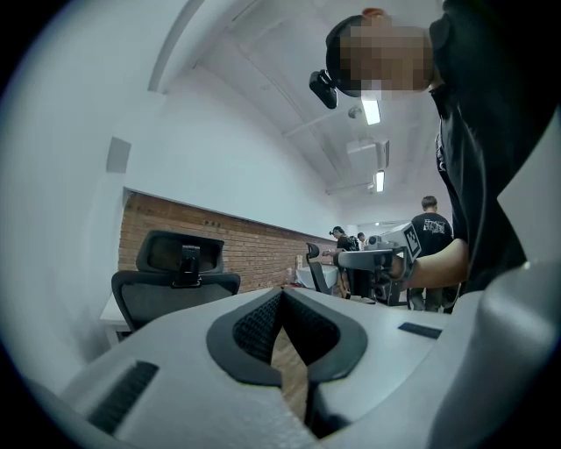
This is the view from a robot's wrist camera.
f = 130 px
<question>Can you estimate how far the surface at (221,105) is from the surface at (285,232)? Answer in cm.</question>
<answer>Approx. 201.1 centimeters</answer>
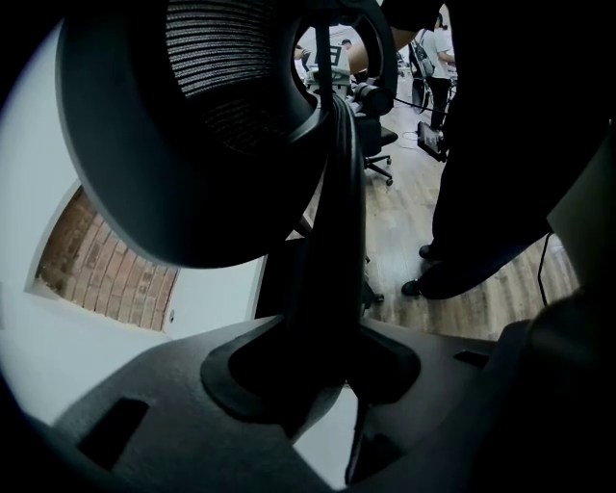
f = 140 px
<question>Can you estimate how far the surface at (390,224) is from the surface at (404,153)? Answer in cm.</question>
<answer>Approx. 112.4 centimeters</answer>
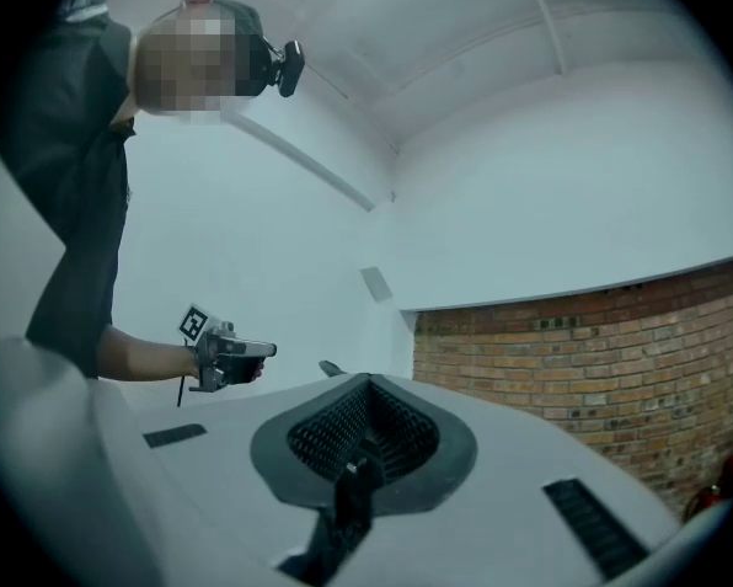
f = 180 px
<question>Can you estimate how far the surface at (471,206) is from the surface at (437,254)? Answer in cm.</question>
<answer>Approx. 35.5 centimeters</answer>
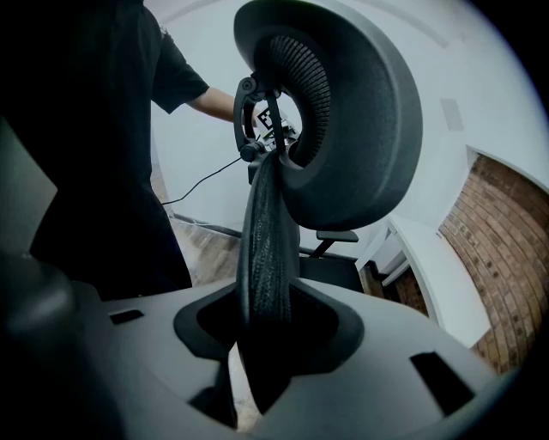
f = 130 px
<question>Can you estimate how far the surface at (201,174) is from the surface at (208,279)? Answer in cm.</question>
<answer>Approx. 91.8 centimeters</answer>
